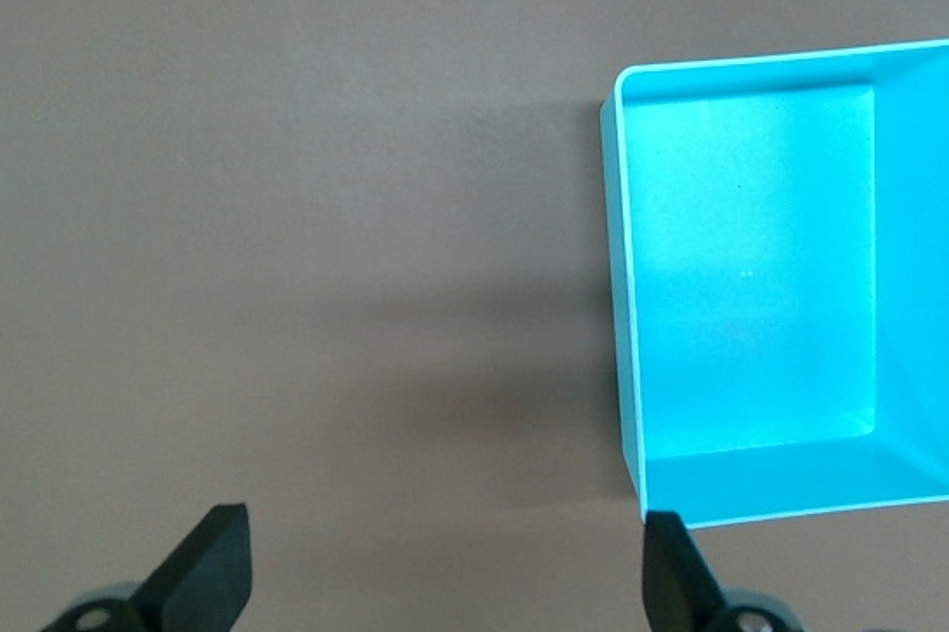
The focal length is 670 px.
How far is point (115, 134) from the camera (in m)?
0.515
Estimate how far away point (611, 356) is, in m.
0.555
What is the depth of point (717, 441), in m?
0.570
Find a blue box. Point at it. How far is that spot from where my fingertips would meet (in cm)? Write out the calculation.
Where the fingertips would meet: at (452, 526), depth ~ 16.4 cm
Blue box: at (925, 263), depth ~ 49.4 cm
Forward = object depth - fingertip depth = 49.4 - 16.4 = 33.0 cm
Right of the fingertips ~ 32.9 cm
Down from the fingertips ~ -7.4 cm
Straight-line distance = sqrt(forward**2 + right**2 + down**2) = sqrt(33.0**2 + 32.9**2 + (-7.4)**2) = 47.2 cm
